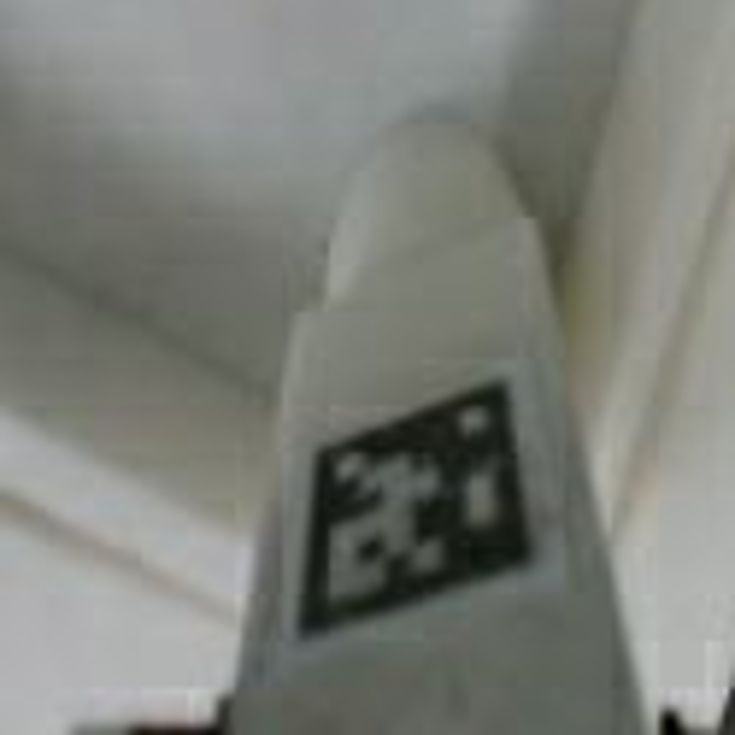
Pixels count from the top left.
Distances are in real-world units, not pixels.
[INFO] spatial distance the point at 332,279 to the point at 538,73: 3.6 centimeters
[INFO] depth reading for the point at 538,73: 14.0 centimeters
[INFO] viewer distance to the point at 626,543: 12.9 centimeters
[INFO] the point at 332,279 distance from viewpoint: 13.5 centimeters
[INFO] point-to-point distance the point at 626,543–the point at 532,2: 4.7 centimeters
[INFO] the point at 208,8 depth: 13.6 centimeters
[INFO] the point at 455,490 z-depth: 7.9 centimeters
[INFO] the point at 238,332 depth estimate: 14.8 centimeters
